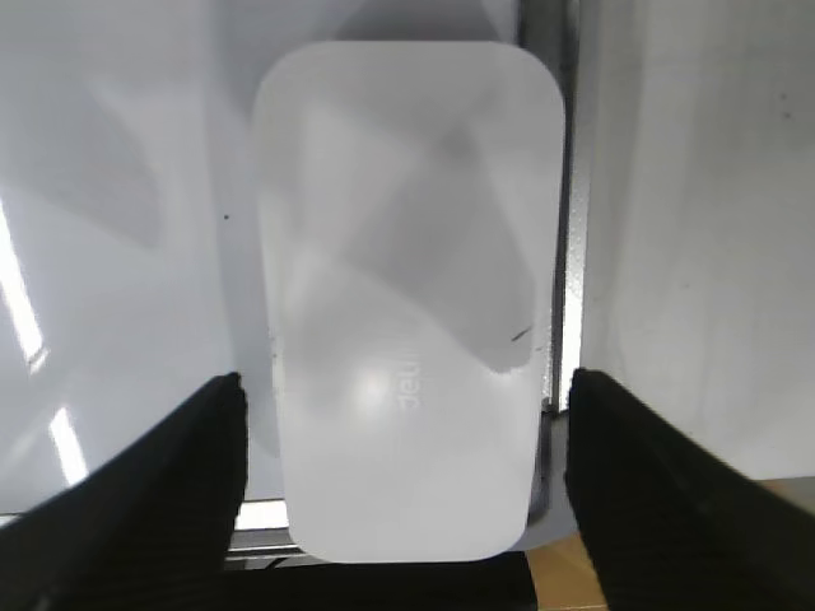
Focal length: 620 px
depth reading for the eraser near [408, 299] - 14.5 centimeters
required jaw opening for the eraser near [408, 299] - 6.6 centimeters
